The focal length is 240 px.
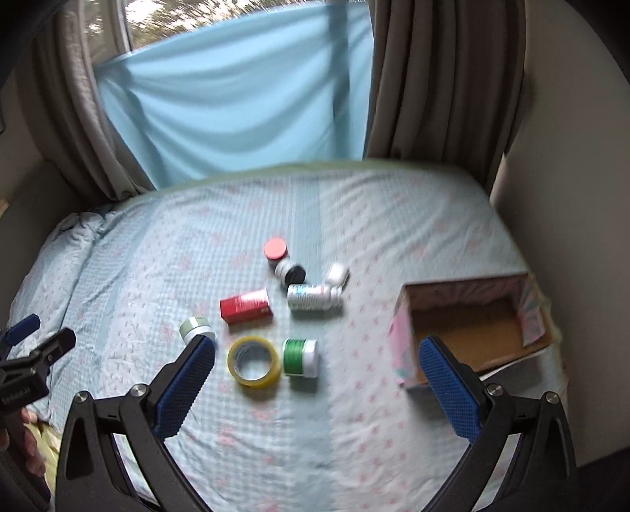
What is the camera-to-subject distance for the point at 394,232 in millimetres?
584

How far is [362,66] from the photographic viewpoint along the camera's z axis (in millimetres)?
668

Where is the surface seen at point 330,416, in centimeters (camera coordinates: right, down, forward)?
(2.6, 26.2, 37.0)

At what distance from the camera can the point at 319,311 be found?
0.491 metres

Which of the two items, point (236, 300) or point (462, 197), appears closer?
point (236, 300)

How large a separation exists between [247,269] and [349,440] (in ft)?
1.420

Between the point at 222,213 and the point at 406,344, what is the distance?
611 millimetres

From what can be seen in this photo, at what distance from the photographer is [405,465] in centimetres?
29.4

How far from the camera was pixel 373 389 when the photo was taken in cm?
39.4

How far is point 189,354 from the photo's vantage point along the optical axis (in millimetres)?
91

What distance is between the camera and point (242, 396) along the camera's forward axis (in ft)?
1.309

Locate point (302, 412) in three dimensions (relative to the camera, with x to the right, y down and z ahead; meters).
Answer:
(-0.024, 0.258, 0.378)

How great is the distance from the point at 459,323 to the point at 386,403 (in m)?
0.224

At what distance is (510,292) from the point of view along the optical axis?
1.372 feet

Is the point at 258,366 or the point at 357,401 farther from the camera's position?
the point at 258,366

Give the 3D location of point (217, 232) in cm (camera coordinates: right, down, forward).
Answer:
(-27.9, -10.2, 64.0)

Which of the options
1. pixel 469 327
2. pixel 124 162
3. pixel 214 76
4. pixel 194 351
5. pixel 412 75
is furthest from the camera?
pixel 124 162

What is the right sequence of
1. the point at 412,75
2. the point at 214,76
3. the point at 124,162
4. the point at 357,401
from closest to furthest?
the point at 357,401 < the point at 412,75 < the point at 214,76 < the point at 124,162

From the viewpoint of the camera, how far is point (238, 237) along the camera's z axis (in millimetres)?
622

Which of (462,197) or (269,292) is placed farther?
(462,197)

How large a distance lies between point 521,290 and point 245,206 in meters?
0.769

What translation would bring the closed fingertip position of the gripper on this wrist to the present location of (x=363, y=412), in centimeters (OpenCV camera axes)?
(8.3, 21.9, 24.1)

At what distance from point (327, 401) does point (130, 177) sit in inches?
47.06

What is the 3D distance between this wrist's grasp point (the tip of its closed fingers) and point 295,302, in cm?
34.4

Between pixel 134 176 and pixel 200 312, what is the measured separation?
0.921 metres

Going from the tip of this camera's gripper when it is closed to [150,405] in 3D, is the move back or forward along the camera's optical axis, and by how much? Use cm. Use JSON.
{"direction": "back", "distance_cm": 6.9}

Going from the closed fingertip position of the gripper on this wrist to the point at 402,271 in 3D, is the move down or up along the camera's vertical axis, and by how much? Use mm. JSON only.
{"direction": "up", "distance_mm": 31}
